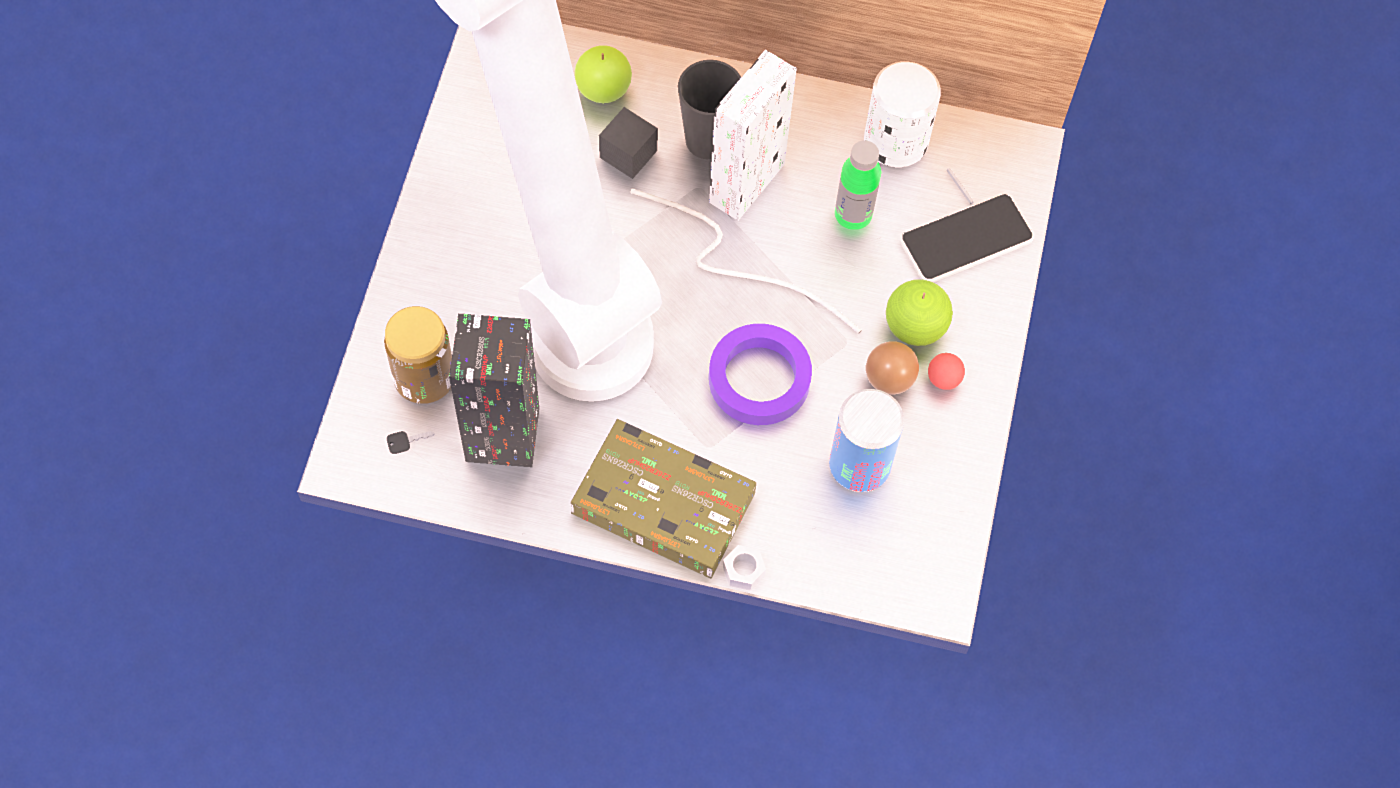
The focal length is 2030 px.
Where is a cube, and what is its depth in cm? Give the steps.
Location: (628, 142)
Edges: (613, 165), (643, 119)
Size in the image = sqrt((643 - 613)^2 + (165 - 119)^2) = 55 px
Real size ≈ 6.1 cm
Distance = focal length * real size / size in the image = 2030 * 6.1 / 55 = 225.1 cm
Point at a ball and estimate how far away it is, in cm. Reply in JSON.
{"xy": [892, 367], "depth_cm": 213.5}
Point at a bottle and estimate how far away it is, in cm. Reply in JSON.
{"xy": [858, 186], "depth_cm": 218.6}
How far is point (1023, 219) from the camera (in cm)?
227.0
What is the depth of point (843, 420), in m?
2.033
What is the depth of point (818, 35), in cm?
246.9
